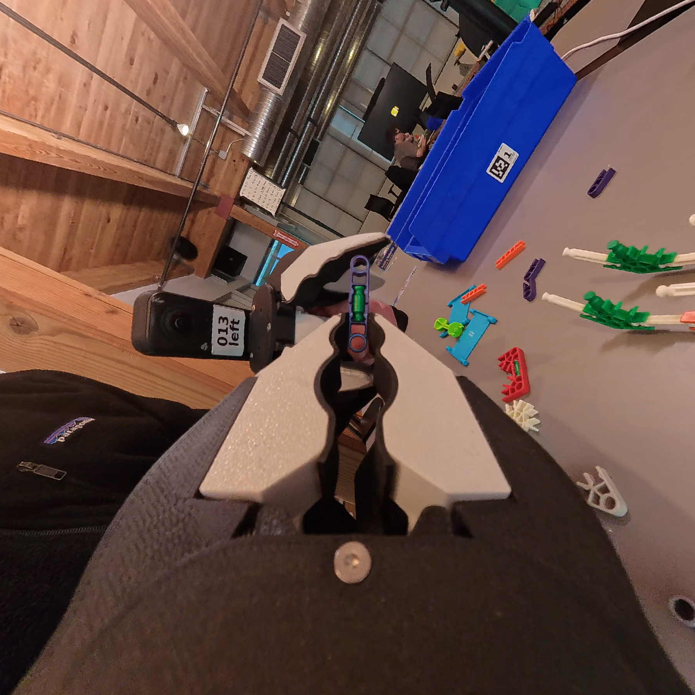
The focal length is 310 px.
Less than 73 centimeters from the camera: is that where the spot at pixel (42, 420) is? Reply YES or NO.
YES

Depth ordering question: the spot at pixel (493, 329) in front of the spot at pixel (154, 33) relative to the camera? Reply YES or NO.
YES

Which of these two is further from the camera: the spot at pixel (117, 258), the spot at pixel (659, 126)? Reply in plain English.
Comparing how far the spot at pixel (117, 258) and the spot at pixel (659, 126) are from the camera, the farther is the spot at pixel (117, 258).

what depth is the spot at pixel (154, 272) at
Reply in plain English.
Looking through the camera, the spot at pixel (154, 272) is about 439.9 centimeters away.

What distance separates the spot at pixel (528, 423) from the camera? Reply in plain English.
Looking through the camera, the spot at pixel (528, 423) is about 22.3 centimeters away.

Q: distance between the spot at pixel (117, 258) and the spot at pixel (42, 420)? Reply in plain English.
The 3D distance between the spot at pixel (117, 258) and the spot at pixel (42, 420) comes to 453.0 centimeters.

